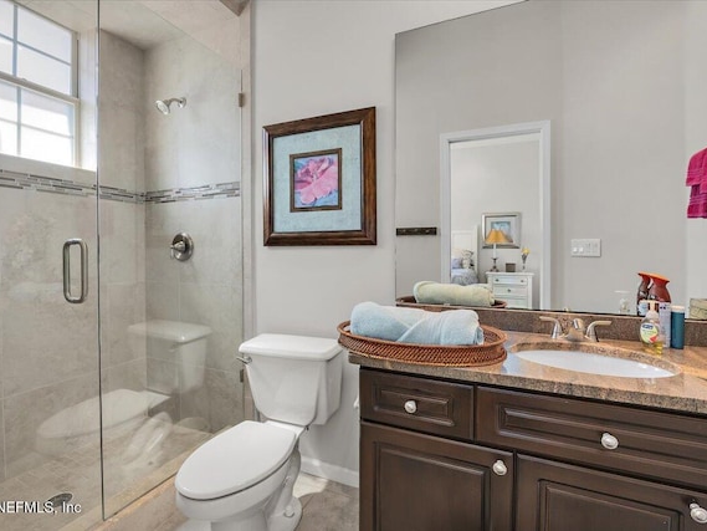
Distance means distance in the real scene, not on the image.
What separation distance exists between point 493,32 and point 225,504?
2.05 m

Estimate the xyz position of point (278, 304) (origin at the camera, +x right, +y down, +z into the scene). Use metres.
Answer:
(-0.42, 0.22, 2.03)

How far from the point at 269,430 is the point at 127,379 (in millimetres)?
1069

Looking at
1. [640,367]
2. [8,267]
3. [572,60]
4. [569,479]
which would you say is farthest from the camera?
[8,267]

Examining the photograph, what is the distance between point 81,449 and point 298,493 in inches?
45.6

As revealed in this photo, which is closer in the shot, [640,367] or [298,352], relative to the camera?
[640,367]

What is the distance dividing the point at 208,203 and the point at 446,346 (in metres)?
1.69

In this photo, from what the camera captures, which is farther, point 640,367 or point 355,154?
point 355,154

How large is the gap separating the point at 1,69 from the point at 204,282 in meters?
1.45

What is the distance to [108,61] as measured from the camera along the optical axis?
2.02m

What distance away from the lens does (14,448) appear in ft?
5.67

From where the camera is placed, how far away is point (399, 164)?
1.71m

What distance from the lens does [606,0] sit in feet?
4.54

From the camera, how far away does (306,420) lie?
1.68 m

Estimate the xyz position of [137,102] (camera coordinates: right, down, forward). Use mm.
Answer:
(-1283, -963, 2126)

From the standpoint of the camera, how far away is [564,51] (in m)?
1.44

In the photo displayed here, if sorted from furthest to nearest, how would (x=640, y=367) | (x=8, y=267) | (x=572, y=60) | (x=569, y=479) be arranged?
(x=8, y=267) > (x=572, y=60) > (x=640, y=367) > (x=569, y=479)

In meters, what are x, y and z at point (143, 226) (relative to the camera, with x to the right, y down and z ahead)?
(-1.27, -0.23, 2.16)

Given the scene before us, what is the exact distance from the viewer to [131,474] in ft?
5.70

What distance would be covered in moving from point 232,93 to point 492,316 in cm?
184

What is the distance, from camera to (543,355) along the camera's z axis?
1.28 meters

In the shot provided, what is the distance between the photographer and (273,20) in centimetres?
200
